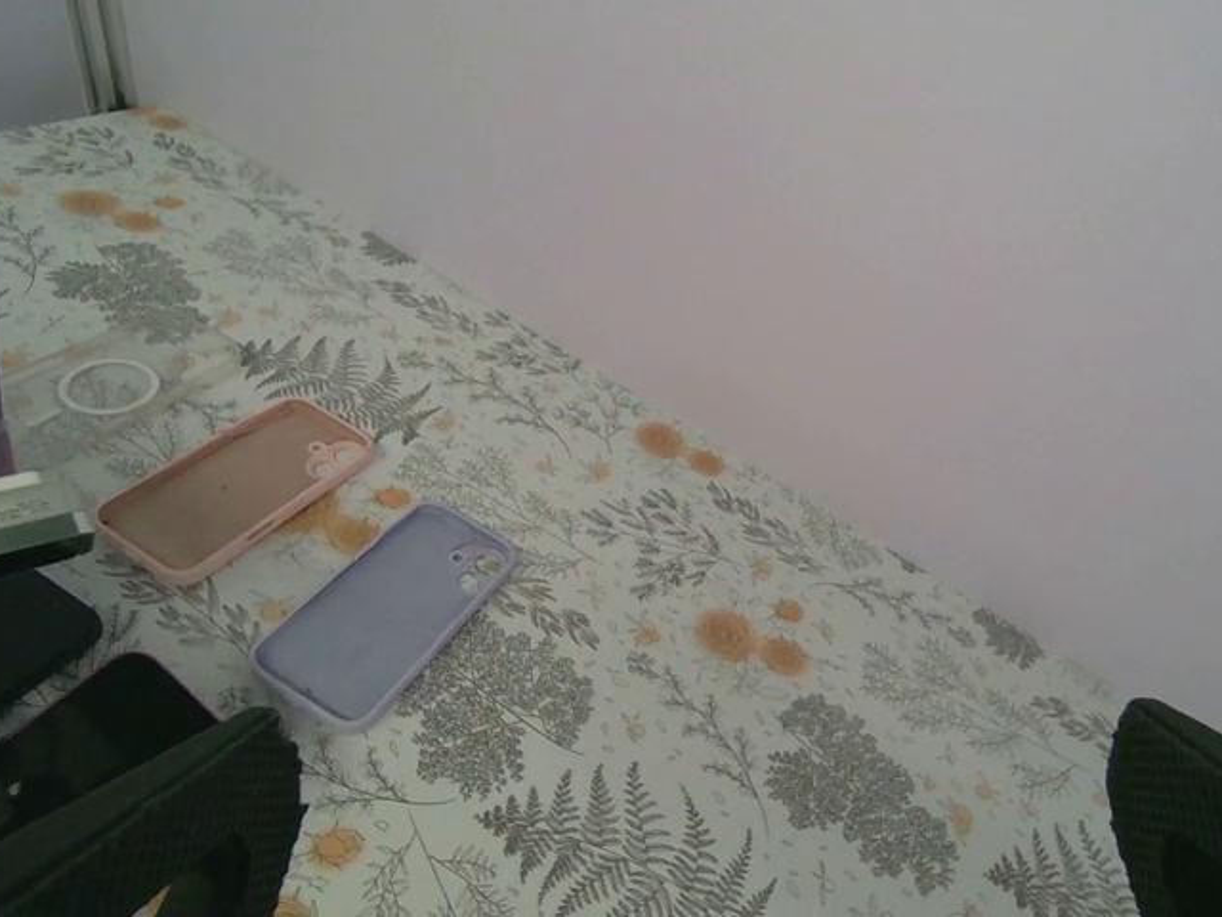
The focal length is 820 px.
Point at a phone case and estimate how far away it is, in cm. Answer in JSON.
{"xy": [373, 625], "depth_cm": 46.4}
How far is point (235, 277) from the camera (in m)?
0.638
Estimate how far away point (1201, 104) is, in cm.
40.5
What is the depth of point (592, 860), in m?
0.409
